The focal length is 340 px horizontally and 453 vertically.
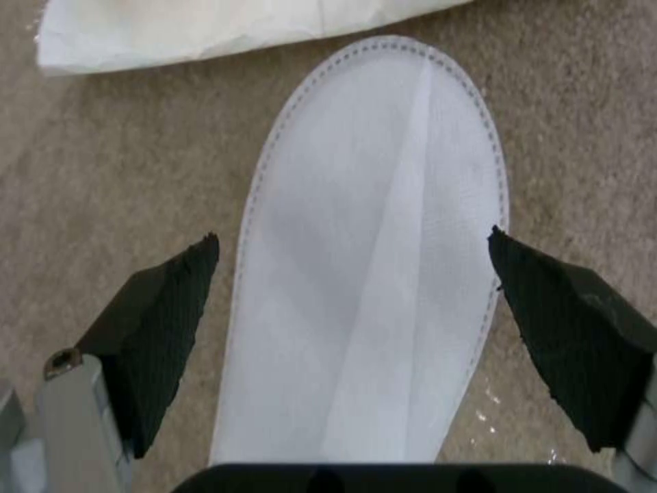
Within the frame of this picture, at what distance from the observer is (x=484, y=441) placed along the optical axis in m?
0.145

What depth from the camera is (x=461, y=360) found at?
0.140 m

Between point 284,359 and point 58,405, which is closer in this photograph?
point 58,405

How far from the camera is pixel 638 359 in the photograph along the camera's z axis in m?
0.069

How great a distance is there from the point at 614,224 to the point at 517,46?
6.7 centimetres

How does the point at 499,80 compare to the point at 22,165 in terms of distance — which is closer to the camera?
the point at 499,80

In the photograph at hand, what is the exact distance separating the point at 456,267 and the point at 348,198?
0.050 metres

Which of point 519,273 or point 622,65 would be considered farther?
point 622,65

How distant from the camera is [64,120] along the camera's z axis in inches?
6.06

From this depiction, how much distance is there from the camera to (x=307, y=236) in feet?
0.456

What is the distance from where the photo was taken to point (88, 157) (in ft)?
0.505

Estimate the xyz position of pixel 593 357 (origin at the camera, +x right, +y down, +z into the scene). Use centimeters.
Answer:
(6.2, 2.0, 7.8)

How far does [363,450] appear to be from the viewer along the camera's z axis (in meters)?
0.143

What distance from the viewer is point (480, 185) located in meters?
0.137

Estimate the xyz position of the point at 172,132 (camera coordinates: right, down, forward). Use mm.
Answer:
(-71, -39, 149)

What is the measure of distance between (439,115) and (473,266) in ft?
0.161

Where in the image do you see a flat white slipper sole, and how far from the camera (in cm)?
[369,274], 13.7 cm

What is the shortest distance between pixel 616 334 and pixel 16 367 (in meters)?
0.240
